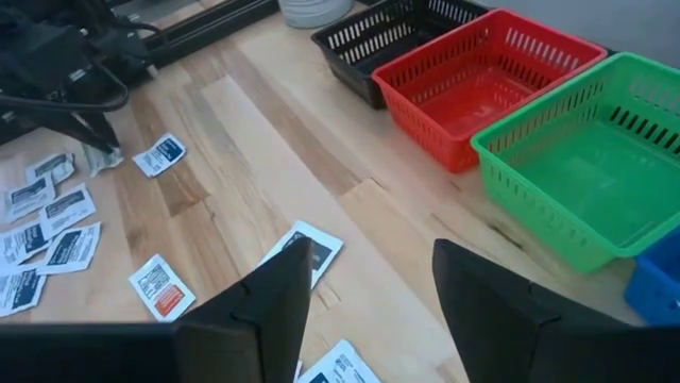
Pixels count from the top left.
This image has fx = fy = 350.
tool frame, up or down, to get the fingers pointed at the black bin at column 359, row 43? up
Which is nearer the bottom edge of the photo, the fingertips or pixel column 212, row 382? pixel column 212, row 382
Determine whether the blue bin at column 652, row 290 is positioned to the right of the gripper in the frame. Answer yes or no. yes
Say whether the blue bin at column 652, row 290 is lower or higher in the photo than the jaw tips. lower
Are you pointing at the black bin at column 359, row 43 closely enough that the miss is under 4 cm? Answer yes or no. no
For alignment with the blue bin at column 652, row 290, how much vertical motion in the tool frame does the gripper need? 5.5 cm down
